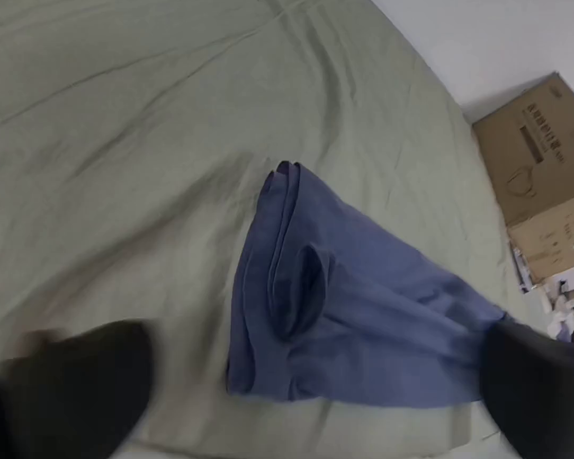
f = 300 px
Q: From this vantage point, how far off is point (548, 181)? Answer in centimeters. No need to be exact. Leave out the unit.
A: 74
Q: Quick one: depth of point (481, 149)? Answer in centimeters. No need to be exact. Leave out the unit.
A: 105
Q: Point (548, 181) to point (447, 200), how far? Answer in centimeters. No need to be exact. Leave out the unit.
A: 64
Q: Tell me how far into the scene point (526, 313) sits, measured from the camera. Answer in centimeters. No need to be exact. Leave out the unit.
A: 69
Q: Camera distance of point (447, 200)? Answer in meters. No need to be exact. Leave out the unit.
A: 0.48
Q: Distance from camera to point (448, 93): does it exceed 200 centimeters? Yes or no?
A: No.
